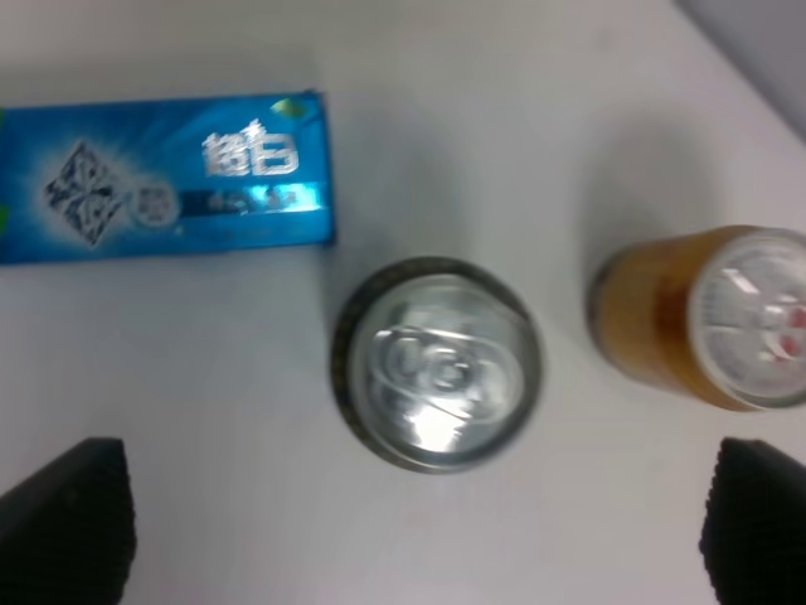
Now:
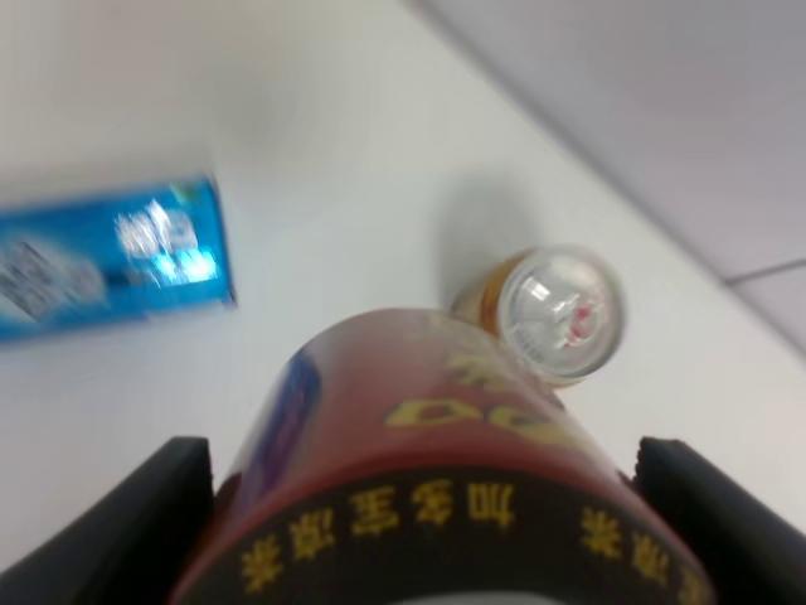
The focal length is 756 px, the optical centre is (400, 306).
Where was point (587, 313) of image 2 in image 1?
[802, 323]
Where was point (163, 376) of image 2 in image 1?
[240, 326]
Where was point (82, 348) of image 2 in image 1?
[148, 283]
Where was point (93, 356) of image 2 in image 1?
[161, 293]
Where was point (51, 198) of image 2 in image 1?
[122, 94]
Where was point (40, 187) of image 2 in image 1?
[111, 78]
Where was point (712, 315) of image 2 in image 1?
out of view
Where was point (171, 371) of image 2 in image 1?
[250, 321]
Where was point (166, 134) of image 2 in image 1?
[267, 25]
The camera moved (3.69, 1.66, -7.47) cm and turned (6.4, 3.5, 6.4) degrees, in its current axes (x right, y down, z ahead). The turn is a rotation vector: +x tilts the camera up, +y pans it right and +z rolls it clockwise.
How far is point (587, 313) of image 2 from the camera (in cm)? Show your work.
In image 1: (802, 323)
Lens distortion: small
With the camera's turn undone = (802, 323) rotated by (-6.4, -3.5, -6.4) degrees = (751, 365)
Disparity in x = 751 − 587 = 164 px
Pixels from centre = 751 − 400 = 351 px
Depth = (focal length × move right − pixels from centre × move ahead) / disparity = (756 × 3.69 − 351 × (-7.47)) / 164 = (2789.64 − (-2621.97)) / 164 = 5411.61 / 164 = 33.0 cm
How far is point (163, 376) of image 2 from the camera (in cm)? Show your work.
In image 1: (240, 326)
Lens distortion: small
With the camera's turn undone = (240, 326) rotated by (-6.4, -3.5, -6.4) degrees = (197, 433)
Disparity in y = 433 − 376 = 57 px
Pixels from centre = 433 − 306 = 127 px
Depth = (focal length × move down − pixels from centre × move ahead) / disparity = (756 × 1.66 − 127 × (-7.47)) / 57 = (1254.96 − (-948.69)) / 57 = 2203.65 / 57 = 38.7 cm
